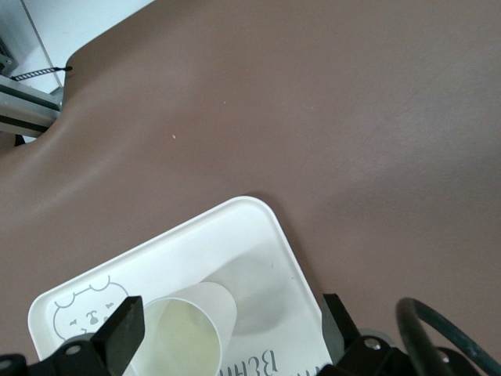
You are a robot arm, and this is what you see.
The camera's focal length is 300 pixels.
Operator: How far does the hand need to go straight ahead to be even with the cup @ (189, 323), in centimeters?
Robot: Approximately 12.3 cm.
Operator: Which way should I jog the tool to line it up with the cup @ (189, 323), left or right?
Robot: Hmm, left.
